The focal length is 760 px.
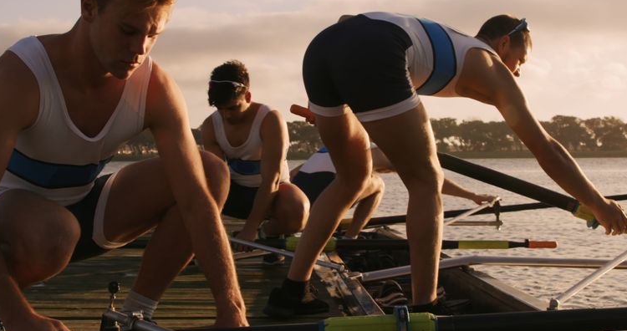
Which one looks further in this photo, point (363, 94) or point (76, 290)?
point (76, 290)

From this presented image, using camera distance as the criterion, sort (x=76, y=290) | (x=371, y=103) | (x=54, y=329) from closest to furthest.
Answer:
1. (x=54, y=329)
2. (x=371, y=103)
3. (x=76, y=290)

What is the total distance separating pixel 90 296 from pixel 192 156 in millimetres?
2693

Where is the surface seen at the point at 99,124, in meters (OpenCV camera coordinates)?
(-0.89, -0.17, 3.15)

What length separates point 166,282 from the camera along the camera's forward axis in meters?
3.33

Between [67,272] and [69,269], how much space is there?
9.7 inches

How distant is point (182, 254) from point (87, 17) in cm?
107

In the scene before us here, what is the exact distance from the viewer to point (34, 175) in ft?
10.5

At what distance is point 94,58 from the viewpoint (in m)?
3.01

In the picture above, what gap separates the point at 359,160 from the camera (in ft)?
14.4

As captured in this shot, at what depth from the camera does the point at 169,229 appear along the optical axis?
129 inches

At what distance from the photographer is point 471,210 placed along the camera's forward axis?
861cm

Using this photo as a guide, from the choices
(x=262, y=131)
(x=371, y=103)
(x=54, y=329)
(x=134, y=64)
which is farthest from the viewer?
(x=262, y=131)

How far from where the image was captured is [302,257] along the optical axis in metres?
4.44

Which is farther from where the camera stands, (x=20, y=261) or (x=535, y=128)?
(x=535, y=128)

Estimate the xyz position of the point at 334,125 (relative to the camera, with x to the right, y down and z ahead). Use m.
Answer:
(0.12, -0.22, 4.19)

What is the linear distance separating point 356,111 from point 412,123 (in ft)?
0.93

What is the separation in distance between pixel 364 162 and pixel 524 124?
3.28 feet

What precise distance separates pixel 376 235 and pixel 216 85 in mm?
5120

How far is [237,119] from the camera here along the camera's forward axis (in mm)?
6753

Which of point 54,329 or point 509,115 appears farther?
point 509,115

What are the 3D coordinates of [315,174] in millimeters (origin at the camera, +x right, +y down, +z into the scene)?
(23, 94, 8102)

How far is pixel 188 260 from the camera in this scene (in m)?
3.34
